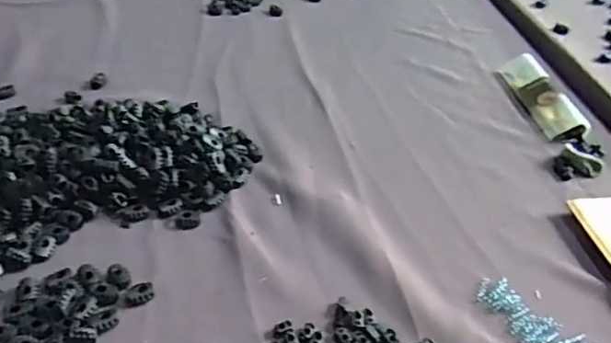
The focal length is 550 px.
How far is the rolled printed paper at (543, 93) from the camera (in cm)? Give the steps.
Endpoints: (510, 60), (577, 139)
Real size ≈ 12.6 cm
Apparent size = √((577 - 510)² + (139 - 60)²) = 104 px
Distance from the camera = focal length · real size / apparent size = 550 · 12.6 / 104 = 66.6 cm
